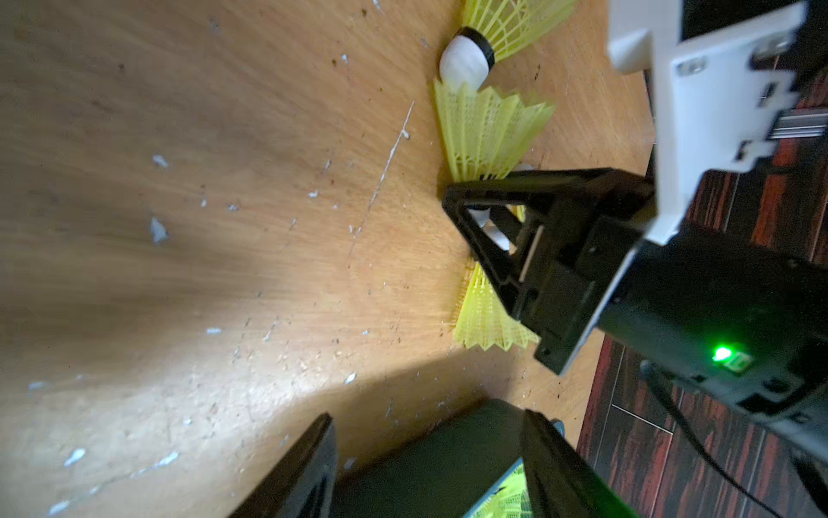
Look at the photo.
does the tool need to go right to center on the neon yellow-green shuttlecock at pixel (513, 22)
yep
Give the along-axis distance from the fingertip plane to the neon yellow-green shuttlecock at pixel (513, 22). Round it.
That'd be 5 inches.
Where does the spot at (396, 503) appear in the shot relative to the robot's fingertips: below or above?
In the shot, the spot at (396, 503) is below the robot's fingertips.
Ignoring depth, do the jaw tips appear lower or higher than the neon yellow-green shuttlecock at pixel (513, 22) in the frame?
The jaw tips are lower in the frame.
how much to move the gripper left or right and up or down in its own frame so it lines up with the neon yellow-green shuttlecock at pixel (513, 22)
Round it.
It's 2 inches to the right and 5 inches up.
